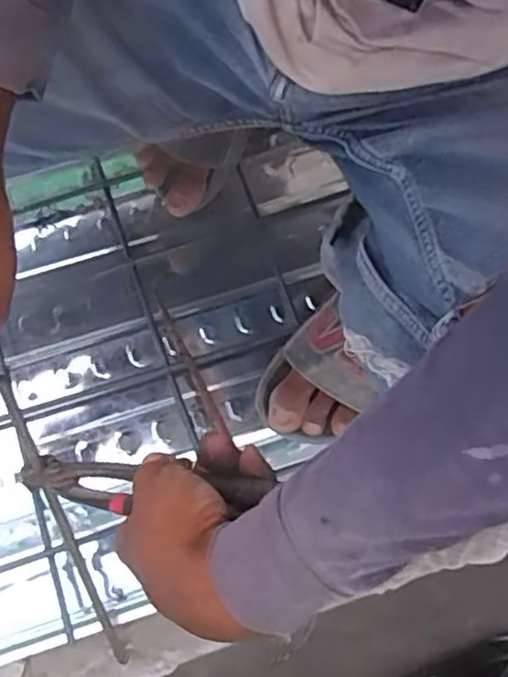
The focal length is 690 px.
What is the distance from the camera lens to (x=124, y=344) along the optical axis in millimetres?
644

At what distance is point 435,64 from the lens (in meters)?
0.398

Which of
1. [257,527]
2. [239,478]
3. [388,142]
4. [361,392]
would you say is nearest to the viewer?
[257,527]

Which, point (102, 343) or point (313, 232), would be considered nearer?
point (102, 343)

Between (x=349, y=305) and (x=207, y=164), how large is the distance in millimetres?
248

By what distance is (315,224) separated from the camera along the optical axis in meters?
0.761

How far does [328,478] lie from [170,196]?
0.461m

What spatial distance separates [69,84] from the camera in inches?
18.32

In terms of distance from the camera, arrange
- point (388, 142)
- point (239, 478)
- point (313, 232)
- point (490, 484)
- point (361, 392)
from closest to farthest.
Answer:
point (490, 484), point (239, 478), point (388, 142), point (361, 392), point (313, 232)

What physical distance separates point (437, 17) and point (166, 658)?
1.732ft

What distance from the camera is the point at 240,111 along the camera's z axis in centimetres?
51.6

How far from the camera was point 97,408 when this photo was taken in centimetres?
61.8

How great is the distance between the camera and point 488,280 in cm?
37.0

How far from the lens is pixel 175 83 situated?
1.606ft

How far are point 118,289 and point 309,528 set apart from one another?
1.603 ft

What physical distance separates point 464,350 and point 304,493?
0.084 metres

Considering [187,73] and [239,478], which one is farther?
[187,73]

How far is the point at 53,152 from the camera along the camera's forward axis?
0.498 metres

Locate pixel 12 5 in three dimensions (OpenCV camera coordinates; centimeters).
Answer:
(-11.8, -15.9, 34.9)

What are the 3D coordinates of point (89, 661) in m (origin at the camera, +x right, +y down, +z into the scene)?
(-0.149, 0.294, 0.587)

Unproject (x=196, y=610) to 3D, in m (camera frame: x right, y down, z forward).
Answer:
(-0.025, 0.117, 0.284)

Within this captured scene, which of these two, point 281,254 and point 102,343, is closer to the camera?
point 102,343

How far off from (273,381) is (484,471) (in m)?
0.374
